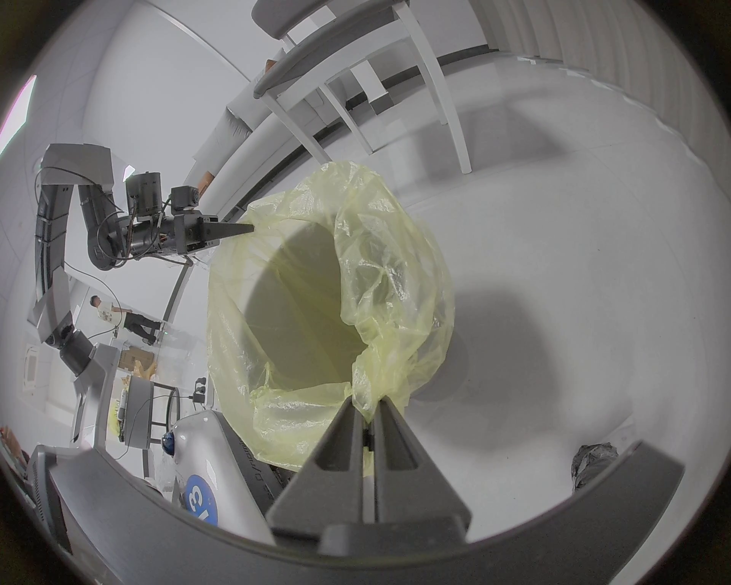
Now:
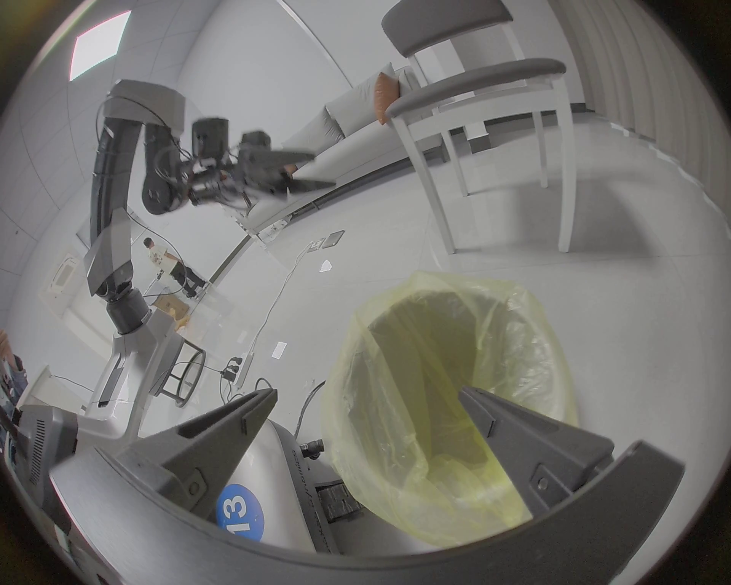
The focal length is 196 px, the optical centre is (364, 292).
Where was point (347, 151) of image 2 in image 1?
[255, 144]
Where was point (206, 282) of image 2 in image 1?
[161, 323]
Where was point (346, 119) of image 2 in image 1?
[249, 114]
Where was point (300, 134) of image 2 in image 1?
[209, 140]
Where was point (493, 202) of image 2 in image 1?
[397, 150]
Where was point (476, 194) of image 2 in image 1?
[381, 149]
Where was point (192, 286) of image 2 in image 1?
[150, 332]
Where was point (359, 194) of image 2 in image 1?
[279, 184]
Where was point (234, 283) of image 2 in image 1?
[185, 311]
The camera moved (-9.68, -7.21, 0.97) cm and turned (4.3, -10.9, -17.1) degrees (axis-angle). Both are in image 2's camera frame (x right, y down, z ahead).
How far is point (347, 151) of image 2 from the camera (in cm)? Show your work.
In image 1: (255, 144)
Lens distortion: too large to triangulate
Estimated depth ≈ 120.6 cm
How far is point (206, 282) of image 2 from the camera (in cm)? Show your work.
In image 1: (161, 323)
Lens distortion: too large to triangulate
Estimated depth ≈ 293.4 cm
